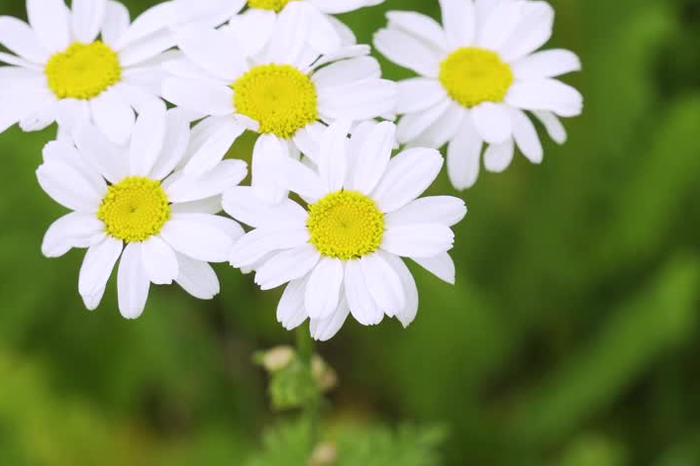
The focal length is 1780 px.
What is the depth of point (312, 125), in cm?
20.8
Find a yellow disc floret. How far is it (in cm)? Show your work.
Pixel: (276, 99)
Edge pixels: (233, 85), (317, 113)
Span in the image = sqrt((317 - 233)^2 + (113 - 85)^2) = 89 px
True span ≈ 1.0 cm
Depth = focal length * true span / span in the image = 1780 * 1.0 / 89 = 20.0 cm
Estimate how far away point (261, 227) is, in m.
0.198
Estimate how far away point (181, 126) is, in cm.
20.8
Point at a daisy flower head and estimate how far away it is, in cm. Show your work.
Pixel: (346, 227)
Edge pixels: (232, 257), (457, 199)
Span in the image = sqrt((457 - 232)^2 + (257 - 199)^2) = 232 px
True span ≈ 2.6 cm
Depth = focal length * true span / span in the image = 1780 * 2.6 / 232 = 19.9 cm
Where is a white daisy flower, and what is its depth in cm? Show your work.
Pixel: (271, 86)
Edge pixels: (162, 88), (393, 83)
Span in the image = sqrt((393 - 162)^2 + (88 - 83)^2) = 231 px
True span ≈ 2.7 cm
Depth = focal length * true span / span in the image = 1780 * 2.7 / 231 = 20.8 cm
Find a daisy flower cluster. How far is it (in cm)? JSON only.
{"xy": [290, 115], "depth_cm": 20.8}
